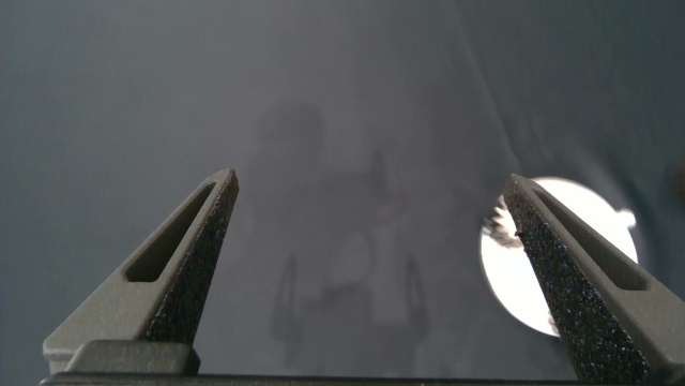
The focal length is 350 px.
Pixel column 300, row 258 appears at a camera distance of 31.0 centimetres.
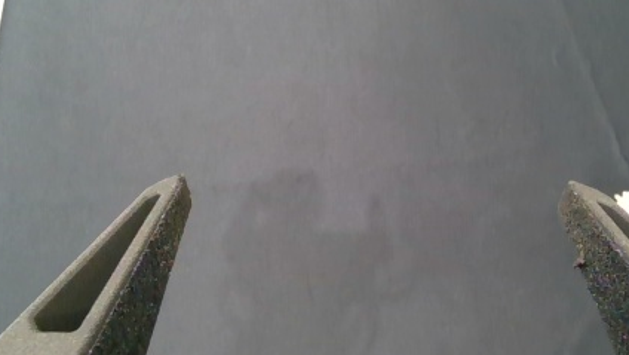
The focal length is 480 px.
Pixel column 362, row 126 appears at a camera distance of 45.5 centimetres.
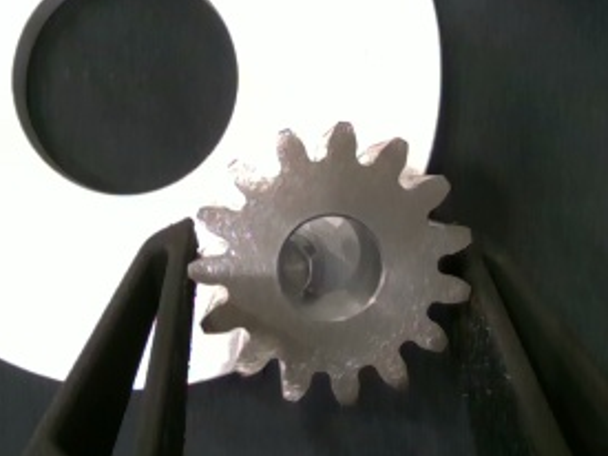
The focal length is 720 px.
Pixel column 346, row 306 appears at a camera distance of 10.4 centimetres.
